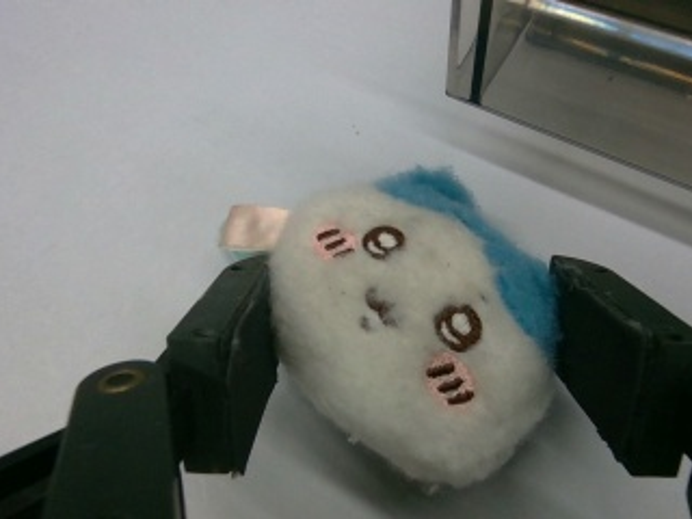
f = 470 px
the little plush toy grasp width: 5.2 cm
